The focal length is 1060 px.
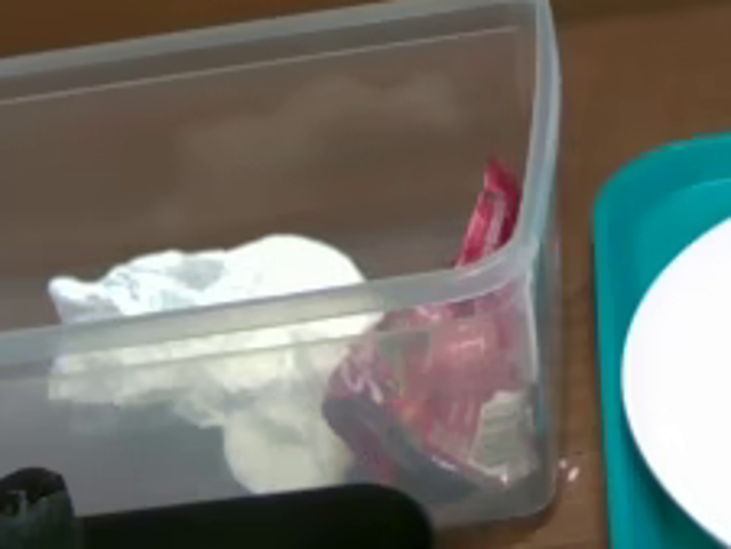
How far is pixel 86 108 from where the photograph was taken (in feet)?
1.465

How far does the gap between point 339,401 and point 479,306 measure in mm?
46

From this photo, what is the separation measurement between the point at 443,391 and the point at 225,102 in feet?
0.646

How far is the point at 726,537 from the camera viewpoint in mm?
259

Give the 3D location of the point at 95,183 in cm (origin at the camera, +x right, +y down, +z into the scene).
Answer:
(-10.8, -3.9, 46.6)

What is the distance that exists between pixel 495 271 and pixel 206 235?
9.38 inches

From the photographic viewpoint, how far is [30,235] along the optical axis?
485mm

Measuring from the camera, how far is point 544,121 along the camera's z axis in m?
0.304

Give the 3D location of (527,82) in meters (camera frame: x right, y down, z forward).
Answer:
(0.060, -0.071, 0.384)

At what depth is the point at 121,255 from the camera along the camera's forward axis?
0.484 meters

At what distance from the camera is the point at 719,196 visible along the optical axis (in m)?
0.407

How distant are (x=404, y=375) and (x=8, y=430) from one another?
104mm

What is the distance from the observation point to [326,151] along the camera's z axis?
0.437 meters

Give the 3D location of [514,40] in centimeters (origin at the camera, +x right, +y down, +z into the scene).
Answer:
(5.5, -8.7, 38.7)

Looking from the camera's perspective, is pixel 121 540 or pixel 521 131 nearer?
pixel 121 540

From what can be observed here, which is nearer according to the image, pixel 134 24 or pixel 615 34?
pixel 615 34

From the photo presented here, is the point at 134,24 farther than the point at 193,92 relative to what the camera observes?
Yes

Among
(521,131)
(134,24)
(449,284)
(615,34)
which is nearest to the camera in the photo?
(449,284)

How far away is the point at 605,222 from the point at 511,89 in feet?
0.207

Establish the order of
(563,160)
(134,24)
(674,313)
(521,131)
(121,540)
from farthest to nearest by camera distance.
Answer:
(134,24)
(563,160)
(521,131)
(674,313)
(121,540)

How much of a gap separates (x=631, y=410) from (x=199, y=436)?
118 mm

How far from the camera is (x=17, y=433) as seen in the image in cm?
30.2

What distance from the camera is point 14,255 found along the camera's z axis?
1.613 feet
